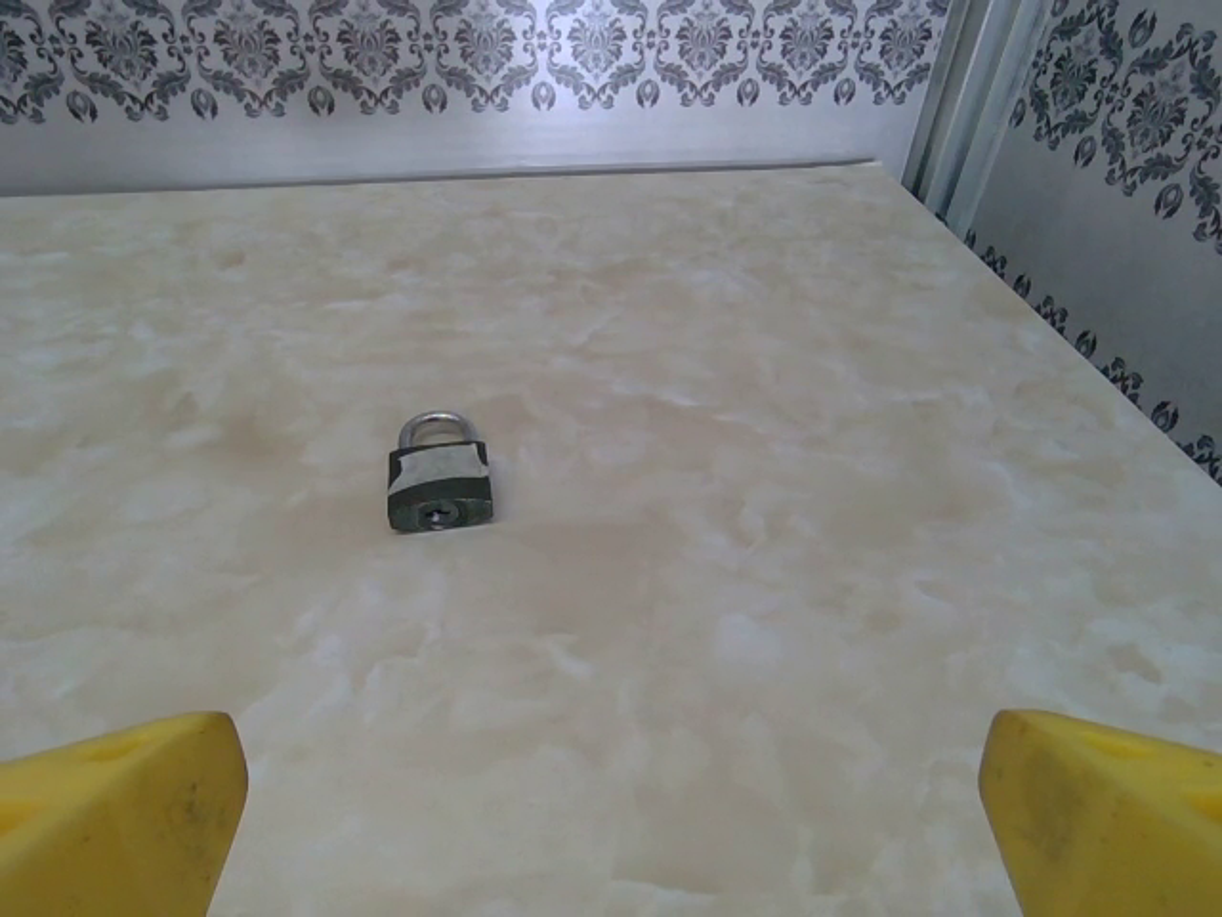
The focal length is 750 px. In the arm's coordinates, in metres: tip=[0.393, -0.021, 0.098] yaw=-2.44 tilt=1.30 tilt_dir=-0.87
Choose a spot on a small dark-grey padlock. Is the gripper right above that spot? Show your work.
Small dark-grey padlock: at (442, 490)
Where the gripper would land: below the image
Gap right in the image ~ -0.052 m
Gap up in the image ~ 0.125 m
Image right, in the arm's axes = (cos(yaw), sin(yaw)) = (cos(-2.44), sin(-2.44)) = (-0.764, -0.645)
Image up, in the arm's axes = (-sin(yaw), cos(yaw)) = (0.645, -0.764)
Move = gap right * image right + gap up * image up = -0.052 * (-0.764, -0.645) + 0.125 * (0.645, -0.764) = (0.120, -0.062) m
New position = tip + move = (0.393, -0.021) + (0.120, -0.062) = (0.513, -0.083) m
Distance to move = sqrt(0.120**2 + (-0.062)**2) = 0.135 m
Lined up (within 0.02 m)? 0.135 >= 0.02, so no
